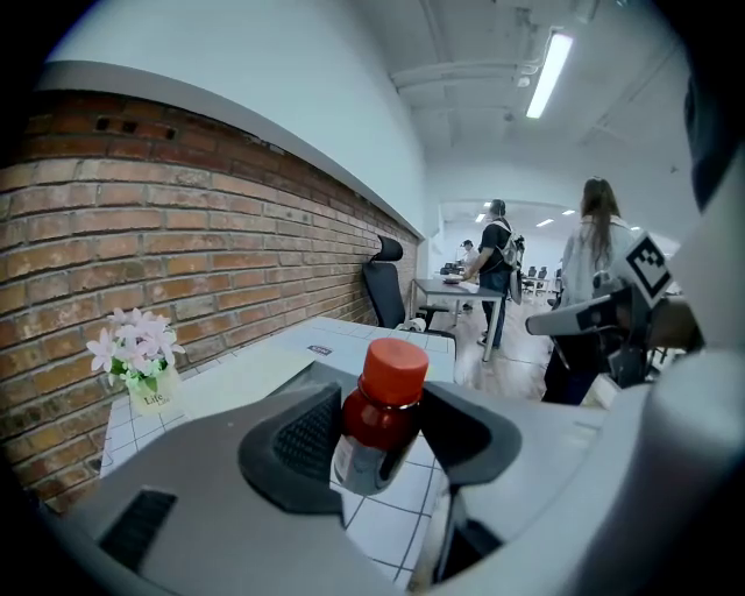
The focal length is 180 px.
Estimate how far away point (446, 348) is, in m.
0.525
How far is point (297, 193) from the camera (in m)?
0.635
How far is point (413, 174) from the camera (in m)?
1.833
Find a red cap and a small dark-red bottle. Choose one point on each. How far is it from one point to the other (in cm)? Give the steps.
Red cap: pixel (394, 371), depth ≈ 8.1 cm
Small dark-red bottle: pixel (381, 425), depth ≈ 8.6 cm
Gap across the image ≈ 3.6 cm
Depth gap = 8.6 - 8.1 = 0.5 cm
Straight-line distance = √(gap across the image² + depth gap²) = √(3.6² + 0.5²) = 3.6 cm
